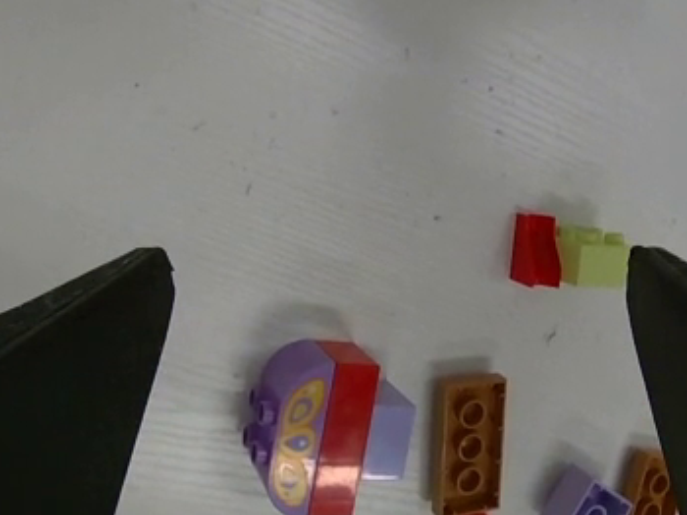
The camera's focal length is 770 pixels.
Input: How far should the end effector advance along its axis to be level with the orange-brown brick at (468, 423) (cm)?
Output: 5.3 cm
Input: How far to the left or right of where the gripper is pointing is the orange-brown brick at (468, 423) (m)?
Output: 0.026 m right
